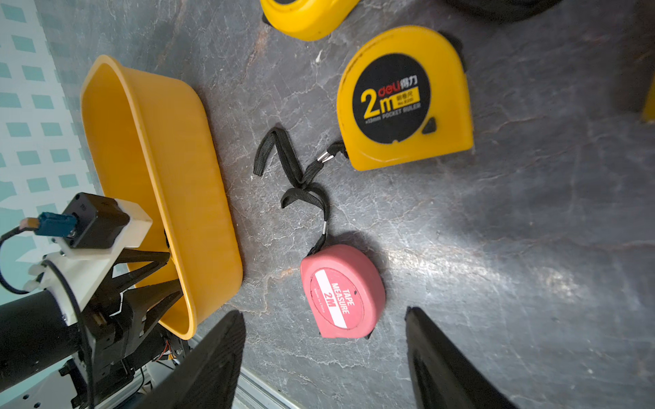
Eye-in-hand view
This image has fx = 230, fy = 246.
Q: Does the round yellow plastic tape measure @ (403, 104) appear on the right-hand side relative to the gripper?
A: Yes
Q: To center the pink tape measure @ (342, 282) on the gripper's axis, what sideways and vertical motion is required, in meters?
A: The alignment correction needed for the pink tape measure @ (342, 282) in the end effector's frame is 0.012 m to the right and 0.026 m down.
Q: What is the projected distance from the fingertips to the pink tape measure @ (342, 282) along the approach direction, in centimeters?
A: The forward offset of the pink tape measure @ (342, 282) from the gripper's fingertips along the gripper's pointing direction is 5.0 cm.
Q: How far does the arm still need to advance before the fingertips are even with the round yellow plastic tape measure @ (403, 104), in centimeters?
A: The remaining forward travel before the fingers are even with the round yellow plastic tape measure @ (403, 104) is 4.4 cm.
